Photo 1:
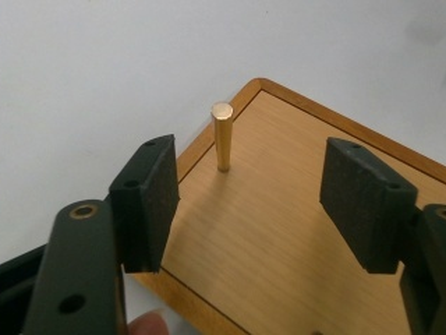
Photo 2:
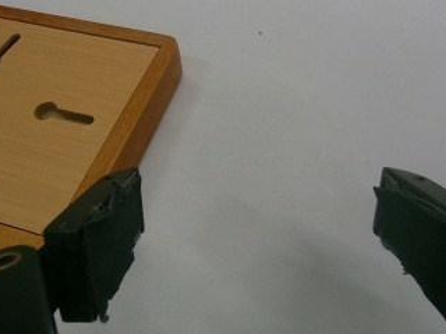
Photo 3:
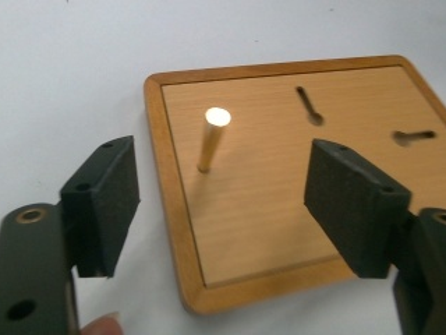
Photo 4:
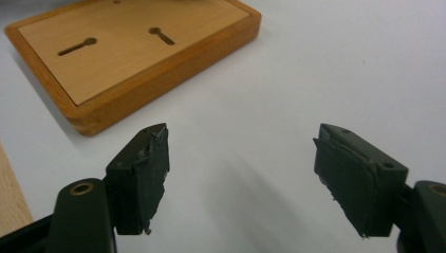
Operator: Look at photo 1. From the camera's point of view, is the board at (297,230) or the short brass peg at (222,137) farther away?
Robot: The board.
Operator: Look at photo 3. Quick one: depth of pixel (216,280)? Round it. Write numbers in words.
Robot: Twelve centimetres.
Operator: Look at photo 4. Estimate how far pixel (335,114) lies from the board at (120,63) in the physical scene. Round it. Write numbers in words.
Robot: Sixteen centimetres.
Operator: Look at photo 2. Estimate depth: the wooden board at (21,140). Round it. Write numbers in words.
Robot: Thirteen centimetres.
